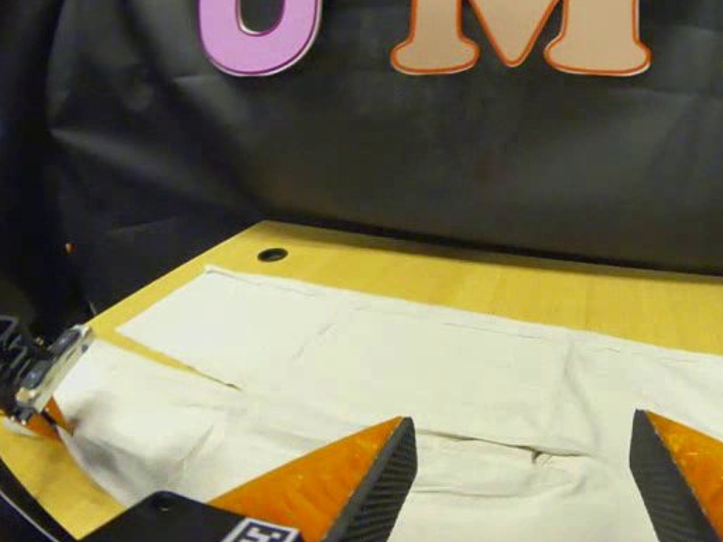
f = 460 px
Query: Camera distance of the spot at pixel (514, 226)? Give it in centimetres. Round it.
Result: 62 cm
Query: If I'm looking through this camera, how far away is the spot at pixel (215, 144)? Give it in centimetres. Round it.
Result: 69 cm
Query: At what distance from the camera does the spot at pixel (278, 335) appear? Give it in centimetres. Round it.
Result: 54 cm
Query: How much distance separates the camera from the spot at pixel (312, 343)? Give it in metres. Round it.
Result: 0.52 m
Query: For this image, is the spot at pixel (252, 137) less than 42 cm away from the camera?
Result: No
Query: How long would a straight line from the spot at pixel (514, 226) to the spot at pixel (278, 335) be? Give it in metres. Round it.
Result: 0.37 m
